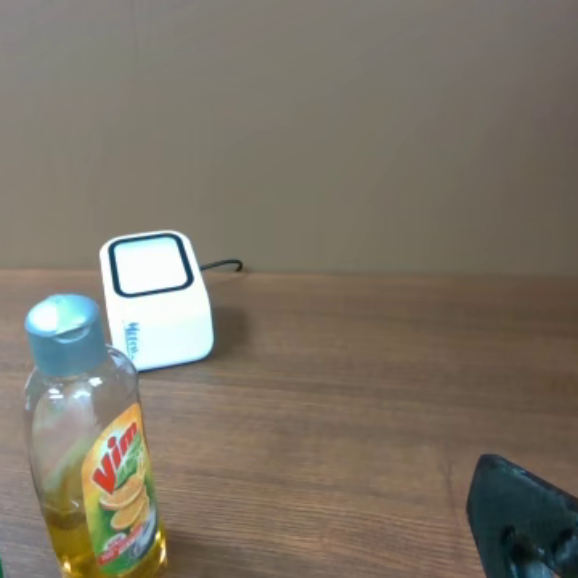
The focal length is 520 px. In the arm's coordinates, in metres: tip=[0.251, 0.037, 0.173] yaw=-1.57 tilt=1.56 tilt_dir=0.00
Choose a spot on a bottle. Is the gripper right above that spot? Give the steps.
Bottle: at (82, 411)
Spot straight below the gripper: below the image
Error right in the image ≈ -0.064 m
Error up in the image ≈ 0.113 m
Image right, in the arm's axes = (cos(yaw), sin(yaw)) = (cos(-1.57), sin(-1.57)) = (0.001, -1.000)
Image up, in the arm's axes = (-sin(yaw), cos(yaw)) = (1.000, 0.001)
Move = error right * image right + error up * image up = -0.064 * (0.001, -1.000) + 0.113 * (1.000, 0.001) = (0.113, 0.064) m
New position = tip + move = (0.251, 0.037) + (0.113, 0.064) = (0.364, 0.101) m
Distance to move = sqrt(0.113^2 + 0.064^2) = 0.130 m
Lined up (within 0.02 m)? 0.130 >= 0.02, so no
